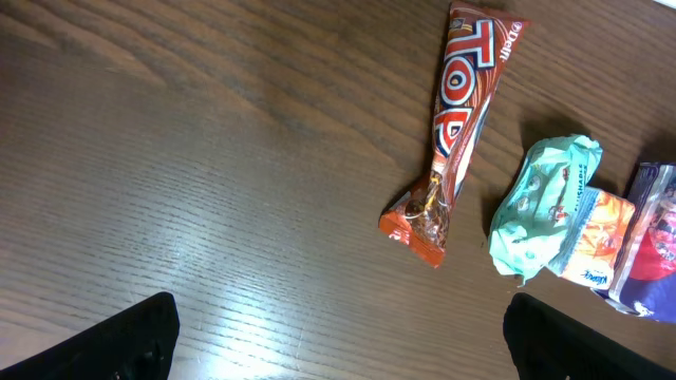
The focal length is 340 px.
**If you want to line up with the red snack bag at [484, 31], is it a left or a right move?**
Right, as far as I can tell.

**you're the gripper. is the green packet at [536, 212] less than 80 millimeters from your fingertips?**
no

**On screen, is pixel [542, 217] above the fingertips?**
Yes.

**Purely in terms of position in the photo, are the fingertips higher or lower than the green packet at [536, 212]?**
The fingertips are lower in the photo.

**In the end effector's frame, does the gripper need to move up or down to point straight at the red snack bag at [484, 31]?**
Move up.

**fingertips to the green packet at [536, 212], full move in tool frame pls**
It's 14 centimeters right, 5 centimeters down and 14 centimeters forward in the gripper's frame.

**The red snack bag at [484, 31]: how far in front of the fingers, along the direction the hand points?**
Roughly 16 centimeters.

